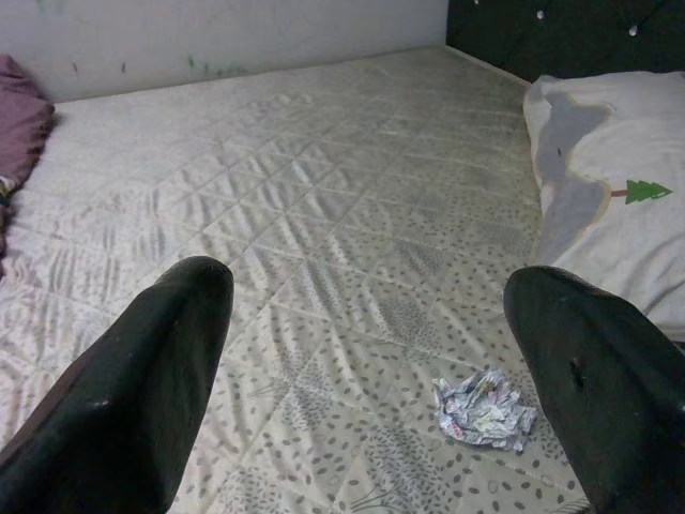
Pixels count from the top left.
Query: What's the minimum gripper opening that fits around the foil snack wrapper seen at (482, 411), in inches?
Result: Around 3.7 in across.
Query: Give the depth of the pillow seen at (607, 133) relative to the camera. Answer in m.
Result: Around 0.592 m.
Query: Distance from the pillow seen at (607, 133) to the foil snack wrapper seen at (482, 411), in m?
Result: roughly 0.434 m
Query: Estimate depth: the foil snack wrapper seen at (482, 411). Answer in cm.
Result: I'd estimate 41.0 cm.
